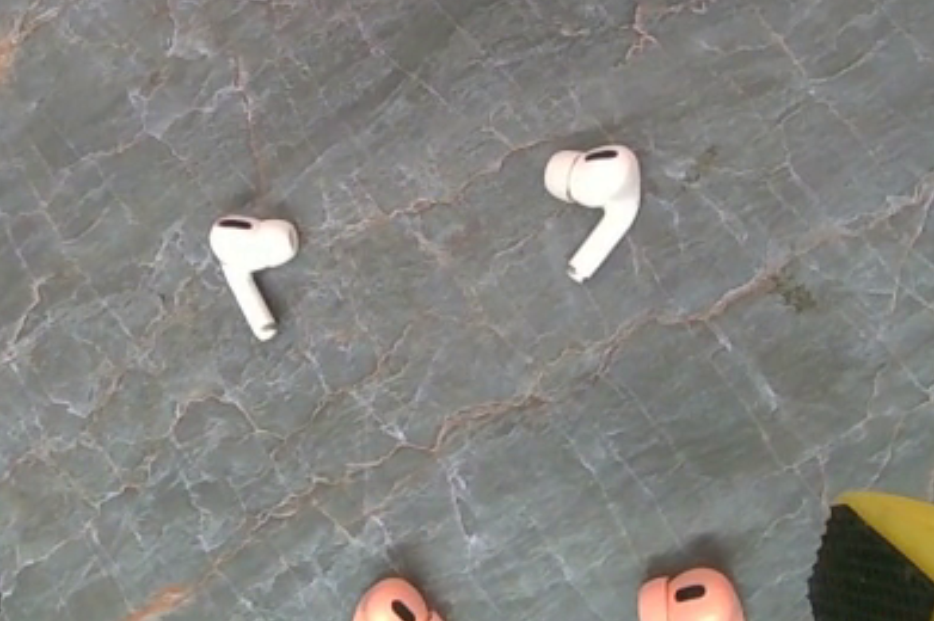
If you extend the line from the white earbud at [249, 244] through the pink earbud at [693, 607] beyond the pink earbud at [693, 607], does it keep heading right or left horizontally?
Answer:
right
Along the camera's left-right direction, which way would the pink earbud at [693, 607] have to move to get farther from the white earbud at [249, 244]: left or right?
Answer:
right
